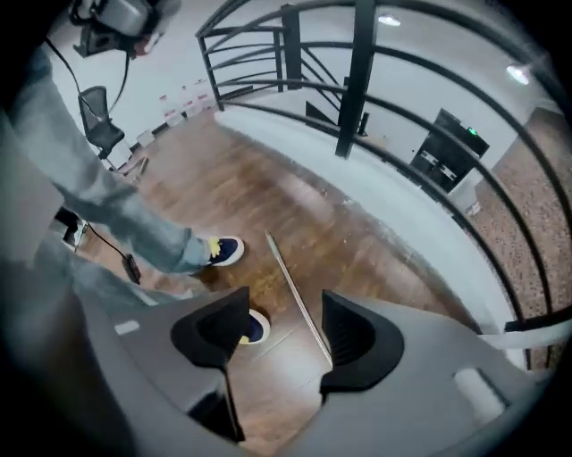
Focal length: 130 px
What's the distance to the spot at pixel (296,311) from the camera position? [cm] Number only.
38.2
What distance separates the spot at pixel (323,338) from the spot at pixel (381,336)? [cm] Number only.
43.3
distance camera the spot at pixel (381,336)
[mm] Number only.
38
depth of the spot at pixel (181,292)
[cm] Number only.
42.2
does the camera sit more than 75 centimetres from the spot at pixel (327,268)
no
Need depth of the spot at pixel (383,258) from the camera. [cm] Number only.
43.6
